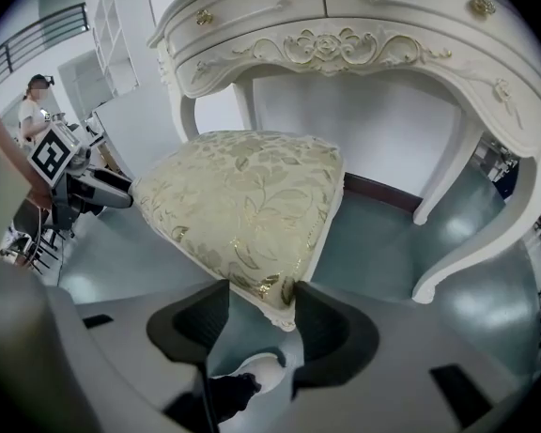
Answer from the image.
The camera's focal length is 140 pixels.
So how far away from us is the point at 359,174 in this picture, in centimetres? Answer in a sentence. That's 63.5 centimeters.
So how much further back is the point at 364,172 than the point at 334,94, then, in centimetres? Answer in a sentence. I'd say 17.5 centimeters.
Give me the difference in range between the point at 329,92 and the point at 205,298, the first being farther. Measure in centimetres. Tell me briefly. Roughly 37.5 centimeters.
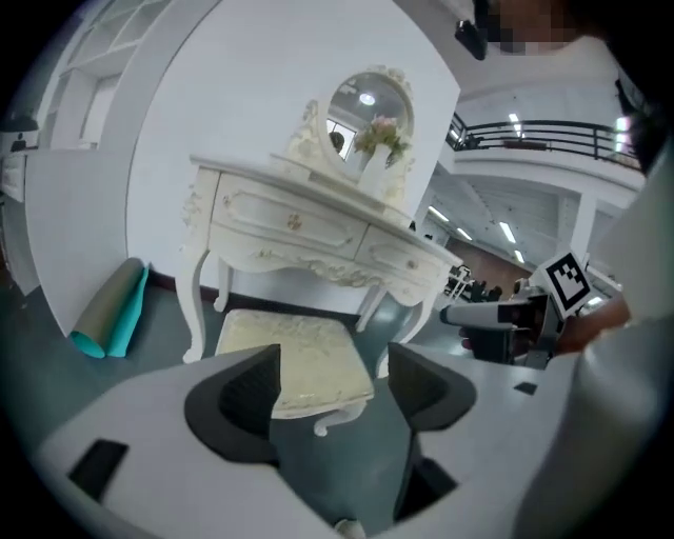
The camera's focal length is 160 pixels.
So how far away from us is the point at 390,137 in this picture, in centimetres? Answer in a sentence. That's 59.6 centimeters.
So how much further back is the point at 281,297 than the point at 335,159, then, in centimetres? Answer in a sentence. I'd say 27.8 centimeters.
Give me the difference in range between the point at 345,304 and the point at 254,282, the first being farther. Measure in centimetres. Tell me briefly. Roughly 24.7 centimeters.
